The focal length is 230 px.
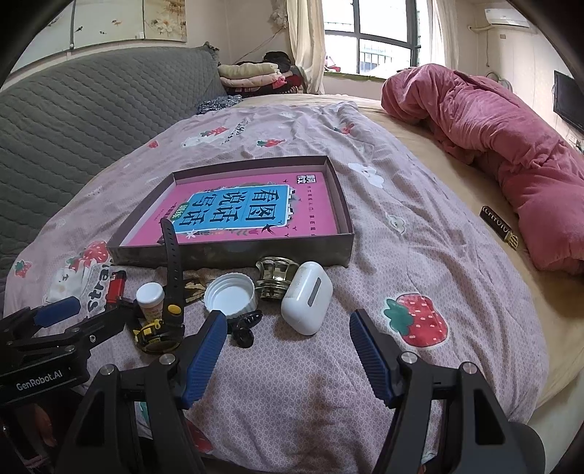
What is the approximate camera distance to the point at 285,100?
3.849 ft

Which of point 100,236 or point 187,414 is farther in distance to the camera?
point 100,236

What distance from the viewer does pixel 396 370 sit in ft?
0.22

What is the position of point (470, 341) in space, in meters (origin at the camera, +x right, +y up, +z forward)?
(0.170, -0.082, 0.149)

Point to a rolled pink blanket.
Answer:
(492,138)

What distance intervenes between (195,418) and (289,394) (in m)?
0.08

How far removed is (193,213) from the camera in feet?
1.00

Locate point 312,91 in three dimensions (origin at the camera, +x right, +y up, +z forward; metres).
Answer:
(0.252, 1.814, 1.994)

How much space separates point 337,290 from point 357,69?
144.61 inches

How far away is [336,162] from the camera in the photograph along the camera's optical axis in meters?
0.39

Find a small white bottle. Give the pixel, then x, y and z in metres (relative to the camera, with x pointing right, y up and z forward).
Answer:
[148, 297], at (-0.119, -0.036, 0.159)

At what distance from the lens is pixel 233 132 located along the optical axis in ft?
1.98

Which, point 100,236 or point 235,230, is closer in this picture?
point 235,230

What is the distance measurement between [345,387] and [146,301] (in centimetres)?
16.9

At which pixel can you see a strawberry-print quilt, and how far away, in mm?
(419,255), 229 mm

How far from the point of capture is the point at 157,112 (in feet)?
2.64

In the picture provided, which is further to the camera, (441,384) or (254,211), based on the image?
(254,211)

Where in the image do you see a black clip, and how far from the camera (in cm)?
[243,326], 17.6 cm

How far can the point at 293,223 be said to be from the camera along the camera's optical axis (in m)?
0.27

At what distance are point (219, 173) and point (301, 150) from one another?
0.20 m

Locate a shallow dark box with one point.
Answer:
[233, 255]

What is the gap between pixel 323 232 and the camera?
9.67 inches

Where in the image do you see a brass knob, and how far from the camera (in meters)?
(274, 279), 0.190 meters
